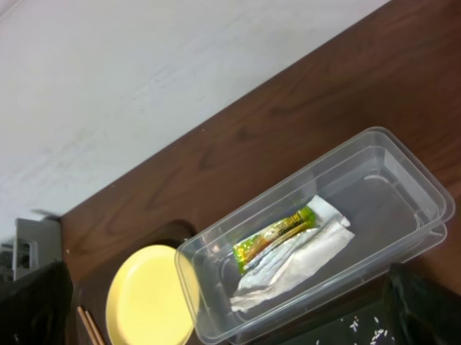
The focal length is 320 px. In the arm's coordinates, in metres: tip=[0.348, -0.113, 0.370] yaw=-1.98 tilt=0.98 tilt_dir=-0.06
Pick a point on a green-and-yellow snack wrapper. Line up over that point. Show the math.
Green-and-yellow snack wrapper: at (276, 233)
Spot straight below the gripper: (361, 321)
Offset right in the picture ≈ -0.090 m
Offset up in the picture ≈ 0.116 m
Picture right, in the arm's axes = (cos(yaw), sin(yaw)) = (cos(-1.98), sin(-1.98)) = (-0.398, -0.917)
Picture up, in the arm's axes = (-sin(yaw), cos(yaw)) = (0.917, -0.398)
Move = offset right · picture right + offset up · picture up = -0.090 · (-0.398, -0.917) + 0.116 · (0.917, -0.398) = (0.142, 0.036) m
New position = tip + move = (0.348, -0.113) + (0.142, 0.036) = (0.490, -0.077) m
Distance to move = √(0.142² + 0.036²) = 0.146 m
Lined up before the move (within 0.02 m)? 0.146 ≥ 0.02, so no
